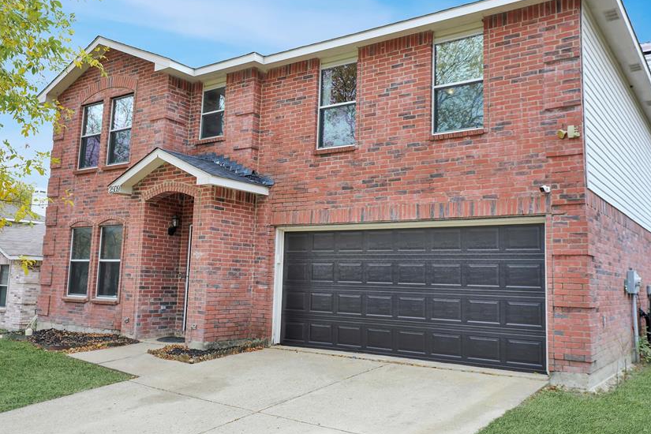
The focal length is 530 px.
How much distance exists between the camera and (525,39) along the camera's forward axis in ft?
25.8

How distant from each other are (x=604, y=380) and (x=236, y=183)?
21.7 feet

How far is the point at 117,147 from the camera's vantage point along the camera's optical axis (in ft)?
41.9

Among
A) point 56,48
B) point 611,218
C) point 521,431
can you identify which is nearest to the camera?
point 521,431

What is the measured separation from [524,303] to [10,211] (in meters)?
26.2

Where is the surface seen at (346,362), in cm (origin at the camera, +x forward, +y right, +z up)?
(855, 33, -233)

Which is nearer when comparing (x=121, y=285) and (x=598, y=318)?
(x=598, y=318)

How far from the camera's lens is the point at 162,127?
11.6 metres

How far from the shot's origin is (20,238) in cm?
2063

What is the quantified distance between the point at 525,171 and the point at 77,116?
11.2m

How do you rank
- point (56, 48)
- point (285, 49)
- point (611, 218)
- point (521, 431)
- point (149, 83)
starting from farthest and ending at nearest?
point (149, 83) → point (285, 49) → point (611, 218) → point (56, 48) → point (521, 431)

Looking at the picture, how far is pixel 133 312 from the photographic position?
35.5 feet

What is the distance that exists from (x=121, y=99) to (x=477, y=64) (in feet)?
28.5

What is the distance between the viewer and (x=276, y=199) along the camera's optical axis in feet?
33.5

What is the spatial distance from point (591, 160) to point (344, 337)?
16.2 ft

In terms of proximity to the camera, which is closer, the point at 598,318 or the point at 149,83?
the point at 598,318

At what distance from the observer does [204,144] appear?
1163cm

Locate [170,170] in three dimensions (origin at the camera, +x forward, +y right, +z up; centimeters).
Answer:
(1045, -303, 90)

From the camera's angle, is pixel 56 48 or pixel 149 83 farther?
pixel 149 83

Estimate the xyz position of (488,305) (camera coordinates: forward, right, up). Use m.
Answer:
(7.97, 2.45, -1.34)

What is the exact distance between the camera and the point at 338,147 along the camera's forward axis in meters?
9.57

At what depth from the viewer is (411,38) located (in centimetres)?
903

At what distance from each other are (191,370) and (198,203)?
304 cm
